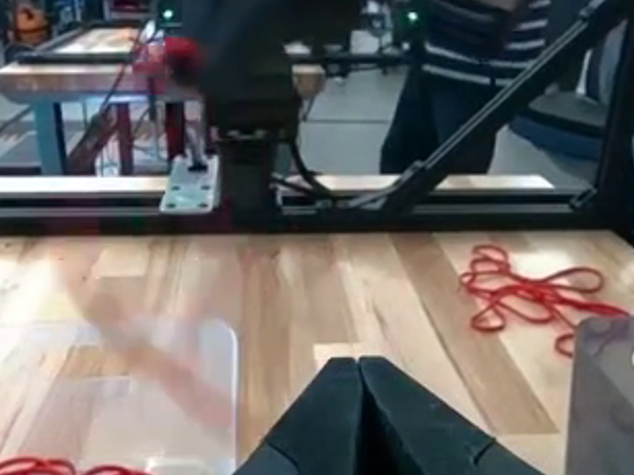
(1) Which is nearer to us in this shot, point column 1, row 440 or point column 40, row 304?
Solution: Point column 1, row 440.
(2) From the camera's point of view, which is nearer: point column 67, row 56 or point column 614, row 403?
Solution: point column 614, row 403
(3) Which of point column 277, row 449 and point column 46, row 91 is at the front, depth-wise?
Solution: Point column 277, row 449, it seems.
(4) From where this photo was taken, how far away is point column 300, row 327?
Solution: Somewhere near 47.9 centimetres.
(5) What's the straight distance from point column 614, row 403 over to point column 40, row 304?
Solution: About 40.3 centimetres apart.
